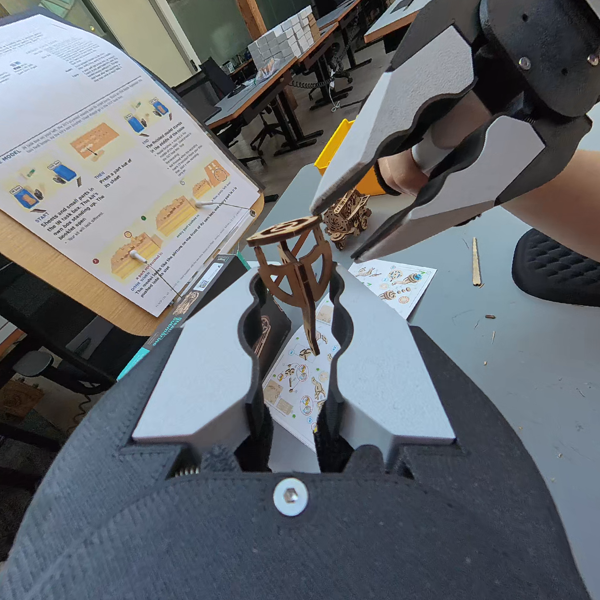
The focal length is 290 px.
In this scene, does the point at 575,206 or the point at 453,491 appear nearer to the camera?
the point at 453,491

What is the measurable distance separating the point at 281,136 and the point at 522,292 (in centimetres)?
408.2

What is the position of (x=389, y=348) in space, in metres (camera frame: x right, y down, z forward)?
(0.026, 0.014, 0.086)

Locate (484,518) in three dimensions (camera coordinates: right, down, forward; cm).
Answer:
(3.2, 3.8, 5.2)

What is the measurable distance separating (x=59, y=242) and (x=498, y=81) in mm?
438

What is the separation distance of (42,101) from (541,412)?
65.8 cm

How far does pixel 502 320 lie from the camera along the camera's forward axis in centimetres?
34.9

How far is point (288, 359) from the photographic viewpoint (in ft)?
1.411

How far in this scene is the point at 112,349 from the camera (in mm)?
1160

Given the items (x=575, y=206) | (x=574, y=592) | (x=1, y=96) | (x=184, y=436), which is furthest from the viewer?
(x=1, y=96)

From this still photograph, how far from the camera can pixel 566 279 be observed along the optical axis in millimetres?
327

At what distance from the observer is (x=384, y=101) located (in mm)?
114

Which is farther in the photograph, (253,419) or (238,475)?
(253,419)

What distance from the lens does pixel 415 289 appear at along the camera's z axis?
1.401 ft

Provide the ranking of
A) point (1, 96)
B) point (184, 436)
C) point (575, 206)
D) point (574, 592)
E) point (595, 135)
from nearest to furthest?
point (574, 592)
point (184, 436)
point (575, 206)
point (1, 96)
point (595, 135)

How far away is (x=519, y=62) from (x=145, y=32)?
18.733 ft

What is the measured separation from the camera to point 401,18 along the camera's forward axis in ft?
4.292

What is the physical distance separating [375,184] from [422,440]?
2.037 feet

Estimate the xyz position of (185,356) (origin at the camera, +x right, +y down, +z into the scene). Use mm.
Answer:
(-33, 16, 84)

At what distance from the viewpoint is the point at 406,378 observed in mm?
77

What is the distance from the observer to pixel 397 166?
0.621 ft

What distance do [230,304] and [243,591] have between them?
0.250 ft

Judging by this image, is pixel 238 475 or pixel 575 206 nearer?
pixel 238 475
